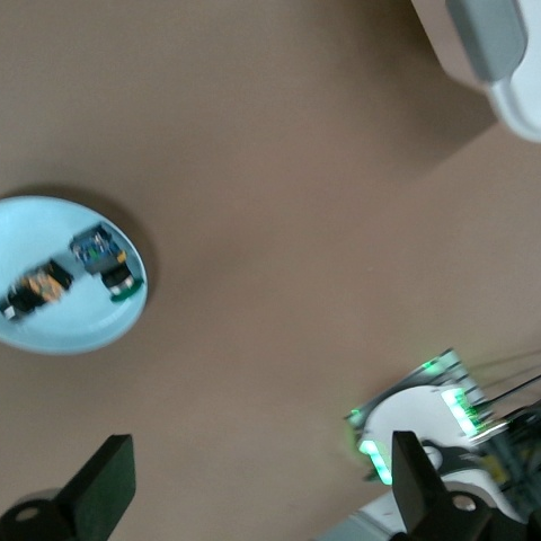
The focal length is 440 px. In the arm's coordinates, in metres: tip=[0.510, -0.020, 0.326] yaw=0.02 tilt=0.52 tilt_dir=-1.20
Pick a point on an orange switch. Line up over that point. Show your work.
Orange switch: pixel (34, 289)
Where the gripper would land: (215, 163)
Offset right in the picture ≈ -0.194 m
Offset up in the picture ≈ -0.101 m
Picture right, in the arm's axes = (cos(yaw), sin(yaw)) = (cos(0.02), sin(0.02)) = (1.000, 0.020)
Picture up, in the arm's axes = (-sin(yaw), cos(yaw)) = (-0.020, 1.000)
Move = offset right × picture right + offset up × picture up = -0.194 × (1.000, 0.020) + (-0.101) × (-0.020, 1.000) = (-0.192, -0.105) m
Goal = tip + move = (0.510, -0.020) + (-0.192, -0.105) = (0.318, -0.125) m
Length of the move = √((-0.192)² + (-0.105)²) = 0.219 m
Lined up before moving (within 0.02 m)? 0.219 ≥ 0.02, so no
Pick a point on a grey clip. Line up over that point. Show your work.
Grey clip: pixel (487, 34)
Where the gripper would land: (215, 163)
Offset right in the picture ≈ 0.177 m
Offset up in the picture ≈ 0.118 m
Picture right, in the arm's axes = (cos(yaw), sin(yaw)) = (cos(0.02), sin(0.02)) = (1.000, 0.020)
Picture up, in the arm's axes = (-sin(yaw), cos(yaw)) = (-0.020, 1.000)
Move = offset right × picture right + offset up × picture up = 0.177 × (1.000, 0.020) + 0.118 × (-0.020, 1.000) = (0.175, 0.122) m
Goal = tip + move = (0.510, -0.020) + (0.175, 0.122) = (0.685, 0.102) m
Length of the move = √(0.175² + 0.122²) = 0.213 m
Lined up before moving (within 0.02 m)? 0.213 ≥ 0.02, so no
